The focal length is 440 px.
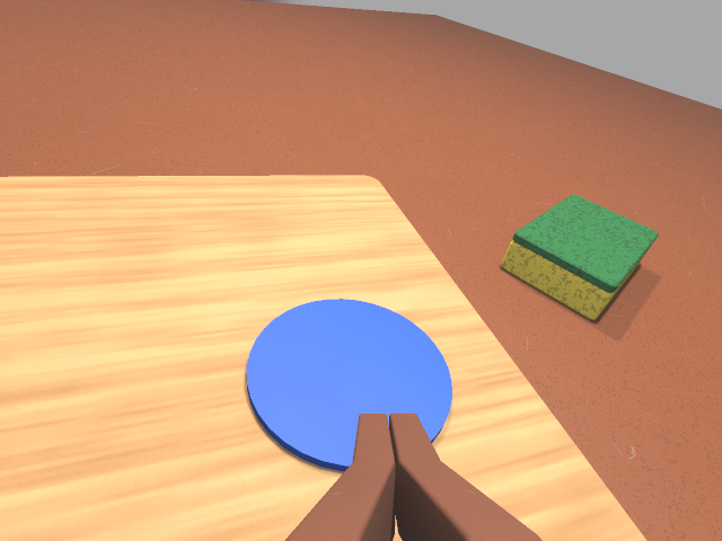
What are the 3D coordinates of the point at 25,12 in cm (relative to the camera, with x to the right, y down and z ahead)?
(-42.7, -32.8, 55.9)

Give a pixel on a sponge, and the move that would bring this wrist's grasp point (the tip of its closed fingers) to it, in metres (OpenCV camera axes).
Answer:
[578, 254], offset (0.115, -0.061, 0.118)

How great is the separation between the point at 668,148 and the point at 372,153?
41.0cm

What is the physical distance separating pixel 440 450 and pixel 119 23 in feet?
2.26

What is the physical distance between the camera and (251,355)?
7.20 inches

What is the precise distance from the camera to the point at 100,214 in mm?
249

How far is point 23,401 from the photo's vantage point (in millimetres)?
156

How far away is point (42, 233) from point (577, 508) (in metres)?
0.27

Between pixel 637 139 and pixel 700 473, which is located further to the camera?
pixel 637 139

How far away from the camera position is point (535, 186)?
38.3 centimetres

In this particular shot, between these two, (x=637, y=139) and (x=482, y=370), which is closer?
(x=482, y=370)

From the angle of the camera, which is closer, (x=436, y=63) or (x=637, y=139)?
(x=637, y=139)

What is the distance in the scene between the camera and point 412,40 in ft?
2.81

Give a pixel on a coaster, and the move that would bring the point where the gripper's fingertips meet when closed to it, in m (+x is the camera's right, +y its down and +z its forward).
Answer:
[343, 377], offset (-0.015, -0.008, 0.051)

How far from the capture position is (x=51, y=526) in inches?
5.02

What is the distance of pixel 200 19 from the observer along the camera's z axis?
2.271 ft

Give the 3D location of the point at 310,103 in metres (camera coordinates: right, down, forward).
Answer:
(-0.053, -0.176, 0.462)

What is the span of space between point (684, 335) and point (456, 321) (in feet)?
0.45

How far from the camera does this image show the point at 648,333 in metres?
0.25
